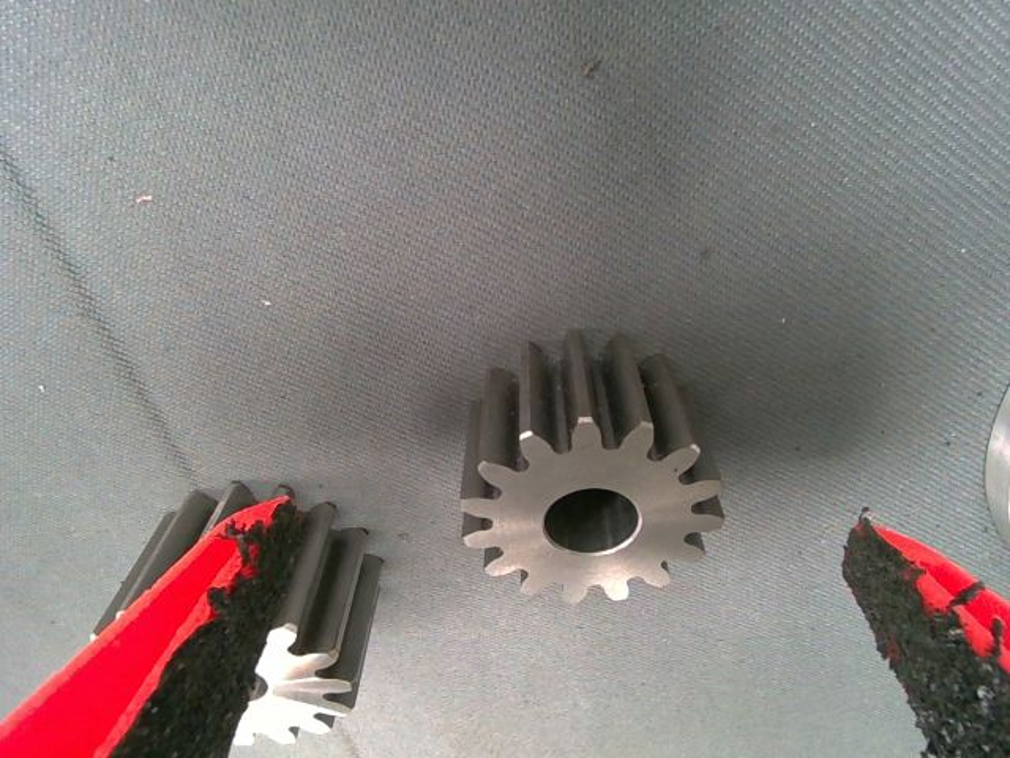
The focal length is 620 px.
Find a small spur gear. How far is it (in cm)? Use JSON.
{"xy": [573, 514], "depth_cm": 10.6}
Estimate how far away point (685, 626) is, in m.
0.163
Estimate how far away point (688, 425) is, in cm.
9.5
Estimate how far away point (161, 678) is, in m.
0.062
